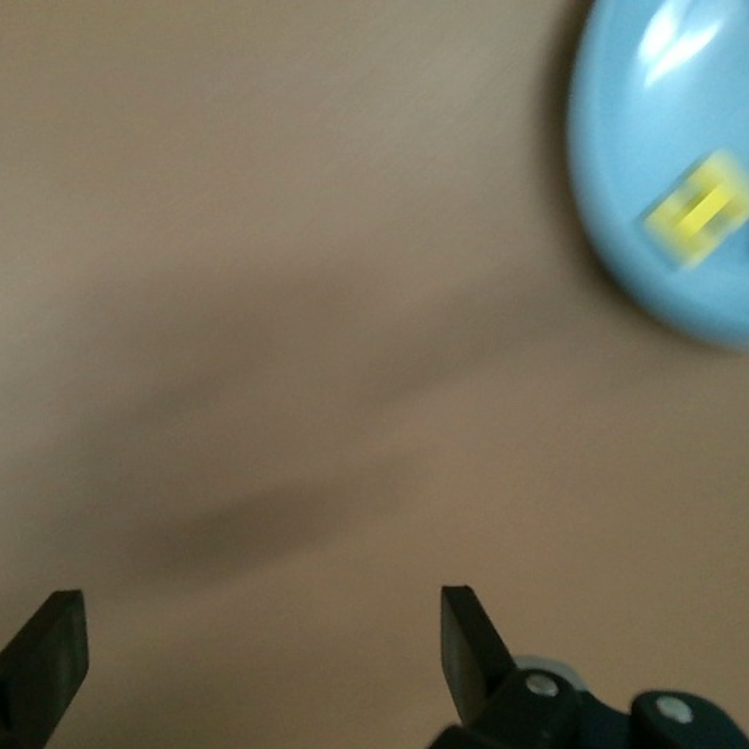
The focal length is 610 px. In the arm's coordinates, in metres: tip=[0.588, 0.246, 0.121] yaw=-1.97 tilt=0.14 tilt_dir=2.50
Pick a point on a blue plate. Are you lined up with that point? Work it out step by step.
Blue plate: at (684, 85)
Going straight down, the gripper lands at: (287, 436)
Error right in the image ≈ 0.164 m
Error up in the image ≈ 0.149 m
Image right, in the arm's axes = (cos(yaw), sin(yaw)) = (cos(-1.97), sin(-1.97)) = (-0.389, -0.921)
Image up, in the arm's axes = (-sin(yaw), cos(yaw)) = (0.921, -0.389)
Move = error right · image right + error up · image up = 0.164 · (-0.389, -0.921) + 0.149 · (0.921, -0.389) = (0.073, -0.209) m
New position = tip + move = (0.588, 0.246) + (0.073, -0.209) = (0.661, 0.037) m
Length of the move = √(0.073² + (-0.209)²) = 0.221 m
Lined up (within 0.02 m)? 0.221 ≥ 0.02, so no
